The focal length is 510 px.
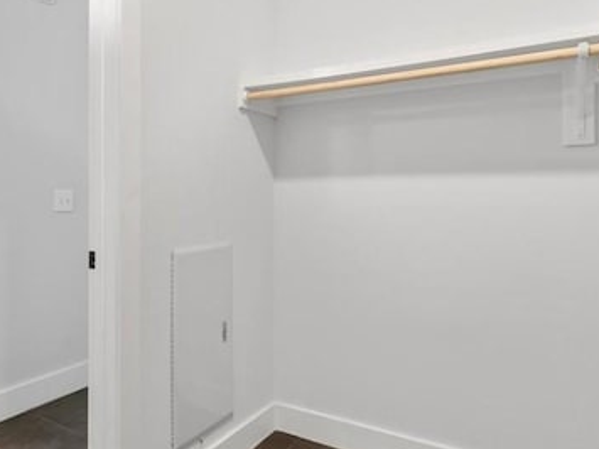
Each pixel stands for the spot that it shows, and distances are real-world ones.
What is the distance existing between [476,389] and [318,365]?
64cm

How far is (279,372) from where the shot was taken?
7.95 ft

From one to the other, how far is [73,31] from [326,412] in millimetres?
2349

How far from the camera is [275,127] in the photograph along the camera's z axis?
2.36 metres

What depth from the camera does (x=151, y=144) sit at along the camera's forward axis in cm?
161

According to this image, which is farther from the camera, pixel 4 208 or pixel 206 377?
pixel 4 208

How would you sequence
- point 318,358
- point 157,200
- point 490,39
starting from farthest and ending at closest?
point 318,358 > point 490,39 > point 157,200

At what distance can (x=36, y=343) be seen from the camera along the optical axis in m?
2.51

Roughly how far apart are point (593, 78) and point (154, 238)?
1544mm

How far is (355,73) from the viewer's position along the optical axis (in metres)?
1.95

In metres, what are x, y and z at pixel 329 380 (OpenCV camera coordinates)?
(0.12, 0.68, 2.32)

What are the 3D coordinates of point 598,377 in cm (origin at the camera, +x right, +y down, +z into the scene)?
(96, 50, 190)

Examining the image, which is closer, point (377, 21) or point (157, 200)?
point (157, 200)

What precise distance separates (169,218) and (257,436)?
3.67ft

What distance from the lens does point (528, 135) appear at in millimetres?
1942

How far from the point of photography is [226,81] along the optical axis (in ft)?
6.55

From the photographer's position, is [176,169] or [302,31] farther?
[302,31]

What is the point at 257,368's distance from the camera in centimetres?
229

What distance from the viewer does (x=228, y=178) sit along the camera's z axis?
6.63 ft

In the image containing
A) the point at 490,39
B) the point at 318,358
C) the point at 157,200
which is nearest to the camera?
the point at 157,200

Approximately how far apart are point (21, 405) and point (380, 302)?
5.98 ft

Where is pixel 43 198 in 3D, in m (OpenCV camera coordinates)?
(-1.36, -0.14, 2.52)

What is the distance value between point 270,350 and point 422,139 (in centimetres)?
115
